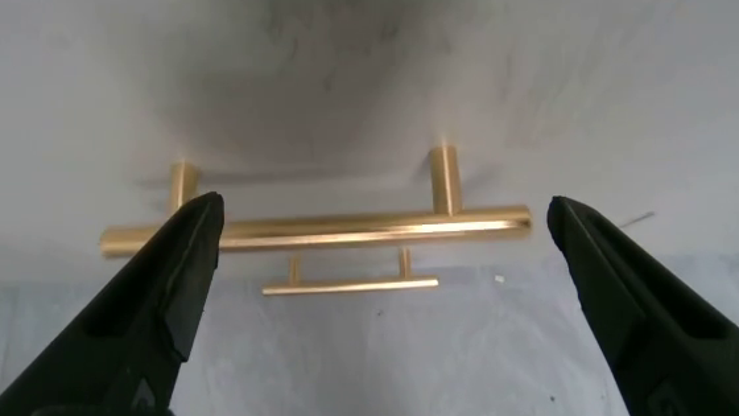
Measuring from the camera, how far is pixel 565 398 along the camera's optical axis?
20.27 inches

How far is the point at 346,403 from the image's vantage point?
517 mm

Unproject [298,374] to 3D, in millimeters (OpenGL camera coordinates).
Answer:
(-87, -205, -527)

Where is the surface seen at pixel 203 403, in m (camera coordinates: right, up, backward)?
(-0.203, -0.240, -0.520)

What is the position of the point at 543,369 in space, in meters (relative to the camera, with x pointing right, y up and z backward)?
(0.210, -0.195, -0.523)

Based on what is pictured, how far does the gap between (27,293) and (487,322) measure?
61.6 centimetres

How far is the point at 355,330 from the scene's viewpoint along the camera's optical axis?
1.777 ft

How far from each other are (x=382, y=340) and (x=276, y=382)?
0.140 meters

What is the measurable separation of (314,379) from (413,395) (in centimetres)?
12.2

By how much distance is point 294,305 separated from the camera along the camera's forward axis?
552 millimetres

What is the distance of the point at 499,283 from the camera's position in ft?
1.811

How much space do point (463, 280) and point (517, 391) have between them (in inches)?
5.69

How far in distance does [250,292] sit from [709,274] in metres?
0.583

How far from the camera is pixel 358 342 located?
538mm

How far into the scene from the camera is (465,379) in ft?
1.710

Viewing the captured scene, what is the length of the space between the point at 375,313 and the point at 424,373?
3.63 inches

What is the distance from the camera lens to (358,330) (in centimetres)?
54.2

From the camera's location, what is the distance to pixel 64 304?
56.6 cm
